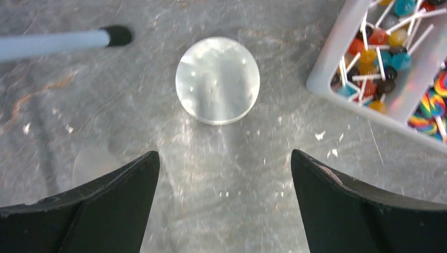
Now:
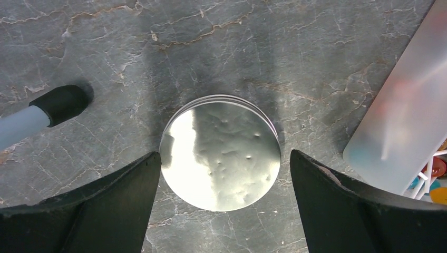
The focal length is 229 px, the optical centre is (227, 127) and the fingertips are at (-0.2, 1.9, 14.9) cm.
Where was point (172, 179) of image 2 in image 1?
[183, 98]
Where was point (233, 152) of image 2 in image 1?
[227, 74]
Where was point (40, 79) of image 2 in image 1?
[102, 24]
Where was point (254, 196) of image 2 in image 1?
[241, 111]
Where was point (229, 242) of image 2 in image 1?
[222, 159]
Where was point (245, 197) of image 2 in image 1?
[235, 111]
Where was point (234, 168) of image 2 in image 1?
[227, 87]
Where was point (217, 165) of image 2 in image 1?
[215, 84]
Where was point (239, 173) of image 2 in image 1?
[230, 91]
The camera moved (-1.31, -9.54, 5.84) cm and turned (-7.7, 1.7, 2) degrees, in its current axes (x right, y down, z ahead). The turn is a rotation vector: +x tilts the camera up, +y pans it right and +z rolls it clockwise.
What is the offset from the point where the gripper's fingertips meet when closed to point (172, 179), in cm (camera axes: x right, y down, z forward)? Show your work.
Same point in image 1: (183, 98)
Lens distortion: small
Without the rotation = (183, 98) rotated by (7.7, -1.7, -2) degrees = (173, 67)
Disparity in y = 67 − 179 = -112 px
Pixels from centre = 67 − 127 = -60 px
Depth = (focal length × move down − pixels from centre × move ahead) ÷ disparity = (229 × (-9.54) − (-60) × 5.84) ÷ (-112) = (-2184.66 − (-350.4)) ÷ (-112) = -1834.26 ÷ (-112) = 16.4 cm
Right of the camera = (x − centre x) × depth ÷ focal length = (172 − 227) × 16.4 ÷ 229 = -3.9 cm
Down from the camera = (y − centre y) × depth ÷ focal length = (179 − 127) × 16.4 ÷ 229 = 3.7 cm
From the fingertips = (right, down, depth) − fingertips = (-3.9, 3.7, 16.4) − (-0.2, 1.9, 14.9) = (-3.7, 1.8, 1.5) cm
Would closing now pinch that exact spot? no
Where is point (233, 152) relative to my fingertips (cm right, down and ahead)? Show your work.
Same point in image 1: (227, 74)
Lens distortion: small
Without the rotation = (227, 74) rotated by (7.7, -1.7, -2) degrees = (218, 40)
Disparity in y = 40 − 152 = -112 px
Pixels from centre = 40 − 127 = -87 px
Depth = (focal length × move down − pixels from centre × move ahead) ÷ disparity = (229 × (-9.54) − (-87) × 5.84) ÷ (-112) = (-2184.66 − (-508.08)) ÷ (-112) = -1676.58 ÷ (-112) = 15.0 cm
Right of the camera = (x − centre x) × depth ÷ focal length = (233 − 227) × 15.0 ÷ 229 = 0.4 cm
Down from the camera = (y − centre y) × depth ÷ focal length = (152 − 127) × 15.0 ÷ 229 = 1.6 cm
From the fingertips = (right, down, depth) − fingertips = (0.4, 1.6, 15.0) − (-0.2, 1.9, 14.9) = (0.6, -0.3, 0.1) cm
Would closing now pinch that exact spot? yes
